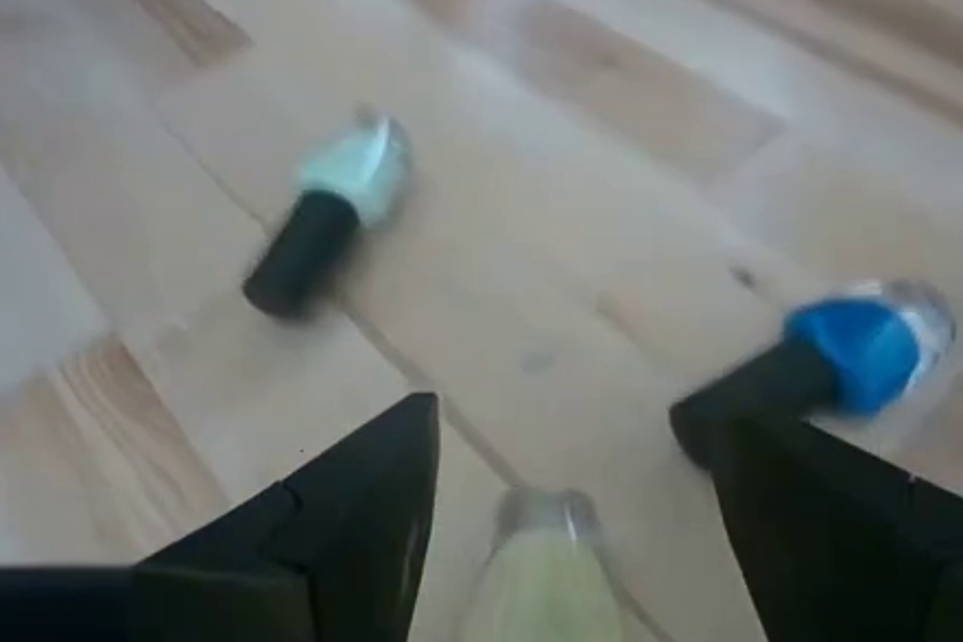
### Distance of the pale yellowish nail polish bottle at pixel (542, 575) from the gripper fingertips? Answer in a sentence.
The gap from the gripper tips to the pale yellowish nail polish bottle at pixel (542, 575) is around 3.2 cm.

